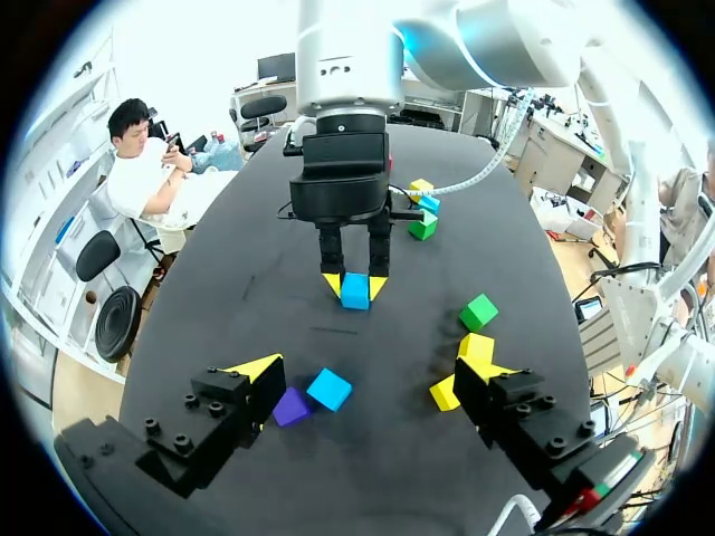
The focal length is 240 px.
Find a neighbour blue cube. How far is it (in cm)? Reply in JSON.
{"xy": [355, 284], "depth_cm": 26.4}
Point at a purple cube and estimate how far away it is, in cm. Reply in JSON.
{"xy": [292, 408], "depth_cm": 18.0}
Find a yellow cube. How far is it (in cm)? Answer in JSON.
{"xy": [442, 395], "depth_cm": 19.3}
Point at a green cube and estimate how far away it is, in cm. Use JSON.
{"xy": [480, 309], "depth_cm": 24.2}
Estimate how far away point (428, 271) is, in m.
0.31
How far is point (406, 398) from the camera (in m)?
0.22
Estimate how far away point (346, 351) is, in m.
0.24
